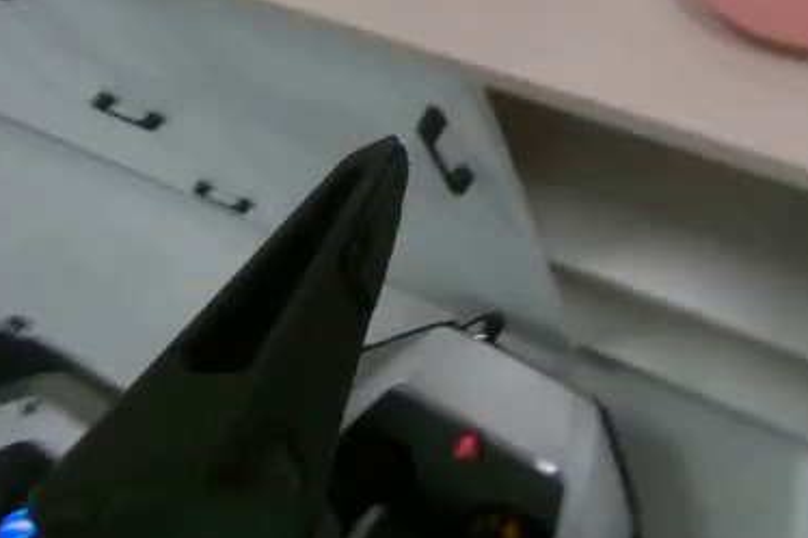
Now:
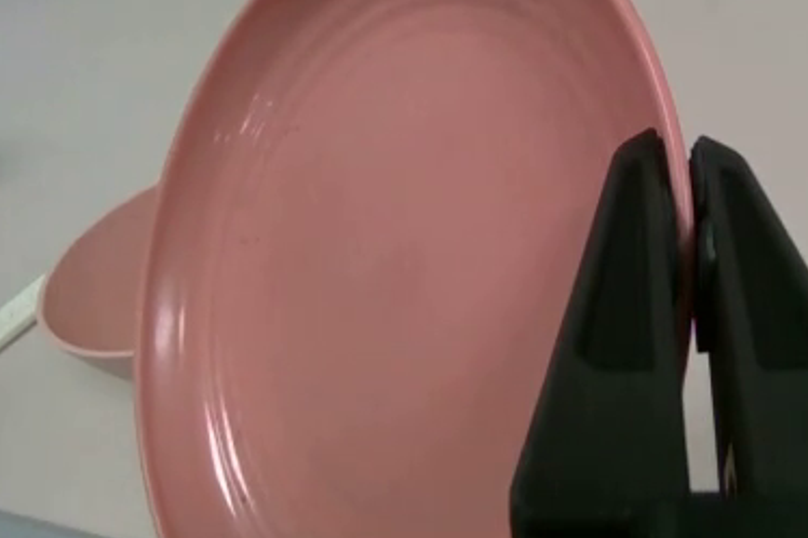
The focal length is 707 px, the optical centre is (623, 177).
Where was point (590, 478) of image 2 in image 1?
on the gripper
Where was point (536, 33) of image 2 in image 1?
out of view
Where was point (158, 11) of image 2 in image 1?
out of view
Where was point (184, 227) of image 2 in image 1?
out of view
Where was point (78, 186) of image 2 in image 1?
out of view
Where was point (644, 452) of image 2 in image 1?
on the gripper
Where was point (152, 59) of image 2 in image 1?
out of view
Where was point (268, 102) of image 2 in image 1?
out of view
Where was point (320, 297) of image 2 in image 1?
out of view
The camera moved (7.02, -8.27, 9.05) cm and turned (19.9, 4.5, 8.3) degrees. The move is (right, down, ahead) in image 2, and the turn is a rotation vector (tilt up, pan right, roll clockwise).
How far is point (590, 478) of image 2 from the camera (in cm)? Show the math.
Match in image 1: it moves with the camera, so can't triangulate
Depth by eye ~ 6.7 cm
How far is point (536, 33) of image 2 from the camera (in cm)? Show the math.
Match in image 1: out of view, so can't triangulate
Depth by eye ~ 15.1 cm
